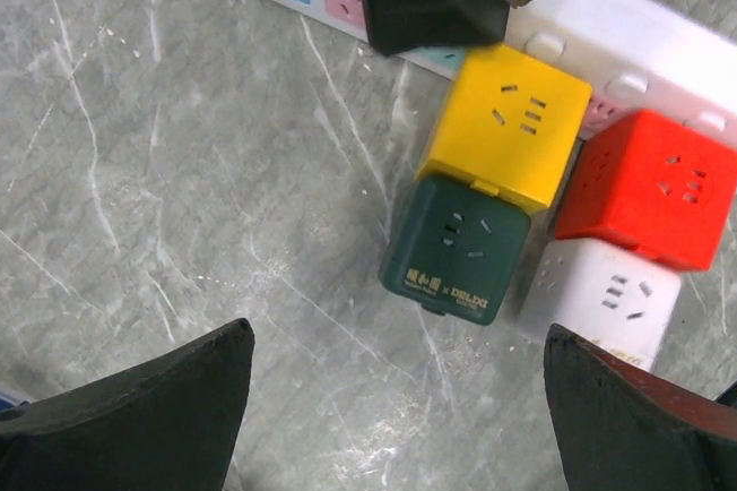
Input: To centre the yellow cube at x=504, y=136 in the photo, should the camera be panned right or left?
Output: right
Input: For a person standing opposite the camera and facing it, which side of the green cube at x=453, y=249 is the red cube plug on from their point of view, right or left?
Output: left
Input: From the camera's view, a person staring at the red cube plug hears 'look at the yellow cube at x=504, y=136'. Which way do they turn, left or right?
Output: left
